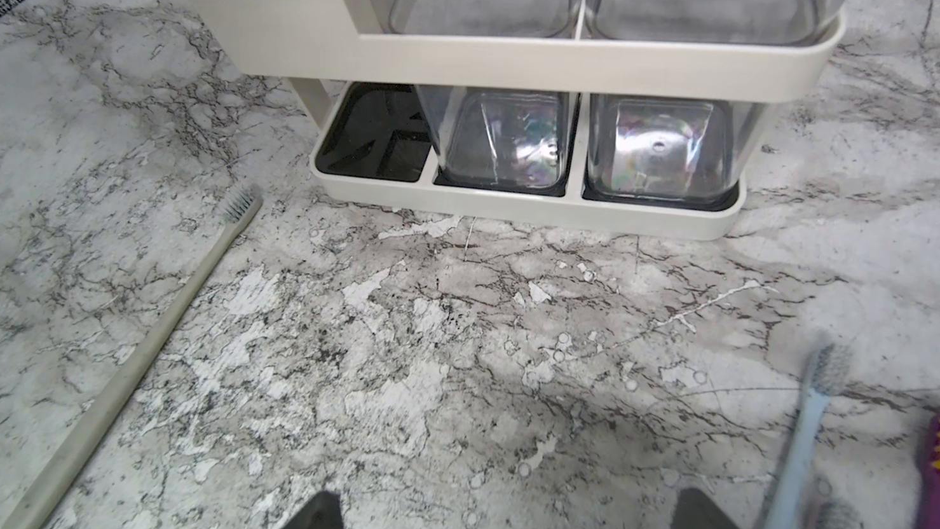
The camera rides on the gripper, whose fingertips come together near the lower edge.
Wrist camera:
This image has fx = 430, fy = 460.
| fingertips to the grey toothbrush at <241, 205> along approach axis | 0.175 meters. |
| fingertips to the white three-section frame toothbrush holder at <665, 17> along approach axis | 0.087 meters. |
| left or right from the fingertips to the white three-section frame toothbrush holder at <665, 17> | Right. |
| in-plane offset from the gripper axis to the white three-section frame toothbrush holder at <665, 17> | Right by 0.047 meters; up by 0.095 meters. |
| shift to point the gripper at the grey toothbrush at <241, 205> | Left by 0.157 meters; up by 0.011 meters. |
